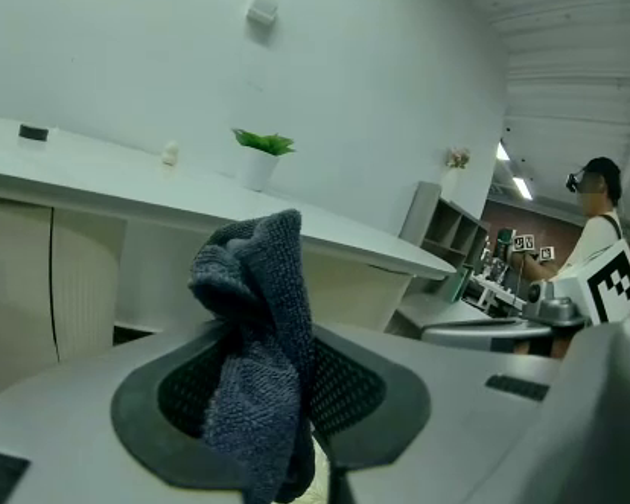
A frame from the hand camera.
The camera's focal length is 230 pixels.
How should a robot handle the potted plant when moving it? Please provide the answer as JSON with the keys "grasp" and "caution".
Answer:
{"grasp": "Hold the white pot firmly by its sides and keep it upright.", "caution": "Avoid pulling or crushing the green leaves."}
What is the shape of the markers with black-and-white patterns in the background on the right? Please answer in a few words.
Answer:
Flat and square
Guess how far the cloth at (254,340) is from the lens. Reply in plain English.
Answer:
It's 0.088 m away.
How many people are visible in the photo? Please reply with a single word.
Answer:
One
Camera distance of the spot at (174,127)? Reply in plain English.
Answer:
Approximately 0.514 m.
